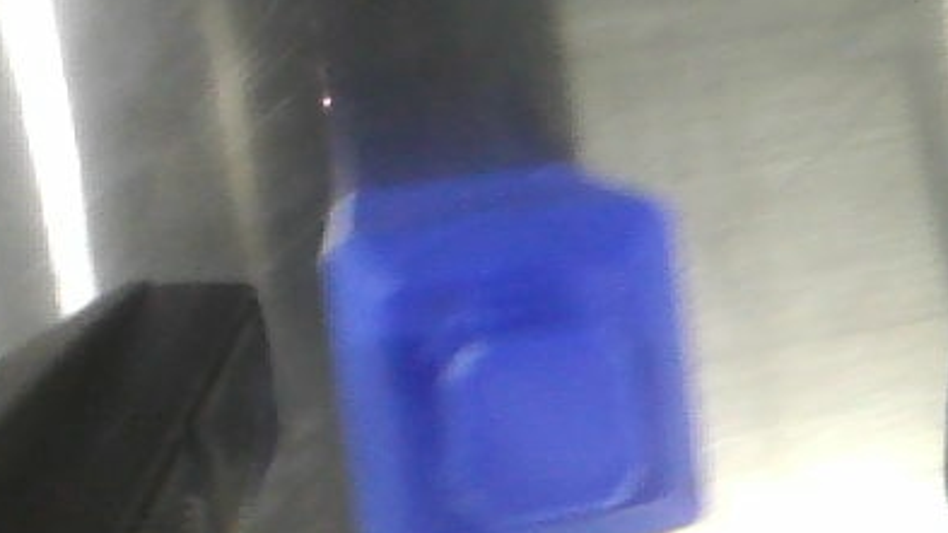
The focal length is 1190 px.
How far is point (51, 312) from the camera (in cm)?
20.1
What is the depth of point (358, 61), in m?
0.209
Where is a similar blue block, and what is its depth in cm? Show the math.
Location: (505, 305)
Endpoints: (341, 393), (683, 350)
Apparent span = sqrt((683 - 341)**2 + (393 - 350)**2) = 345 px
Physical span ~ 4.3 cm
Distance = focal length * physical span / apparent span = 1190 * 4.3 / 345 = 14.8 cm
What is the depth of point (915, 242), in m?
0.231
